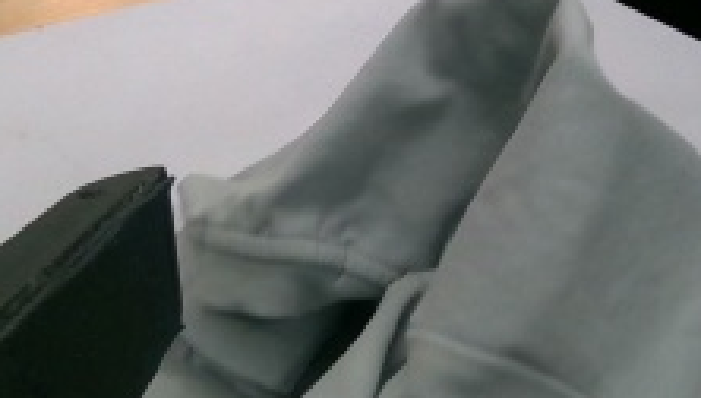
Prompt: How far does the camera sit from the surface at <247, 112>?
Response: The surface at <247, 112> sits about 384 mm away.

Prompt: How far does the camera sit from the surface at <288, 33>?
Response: The surface at <288, 33> sits about 453 mm away.

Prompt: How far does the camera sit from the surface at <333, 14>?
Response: The surface at <333, 14> sits about 480 mm away.

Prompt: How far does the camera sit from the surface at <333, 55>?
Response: The surface at <333, 55> sits about 437 mm away.

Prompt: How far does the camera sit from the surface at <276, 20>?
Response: The surface at <276, 20> sits about 466 mm away.

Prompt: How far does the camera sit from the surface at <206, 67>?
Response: The surface at <206, 67> sits about 413 mm away.

